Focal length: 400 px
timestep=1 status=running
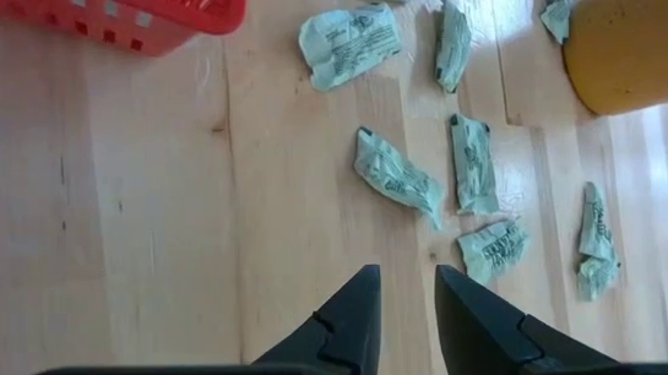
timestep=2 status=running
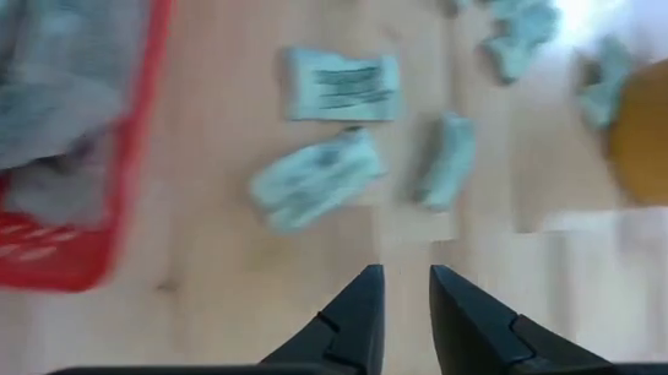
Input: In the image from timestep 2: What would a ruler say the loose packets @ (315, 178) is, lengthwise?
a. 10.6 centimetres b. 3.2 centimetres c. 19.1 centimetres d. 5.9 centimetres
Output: d.
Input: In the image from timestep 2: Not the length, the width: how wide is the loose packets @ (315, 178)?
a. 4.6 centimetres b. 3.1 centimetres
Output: b.
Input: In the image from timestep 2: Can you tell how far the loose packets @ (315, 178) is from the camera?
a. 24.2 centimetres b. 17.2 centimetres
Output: b.
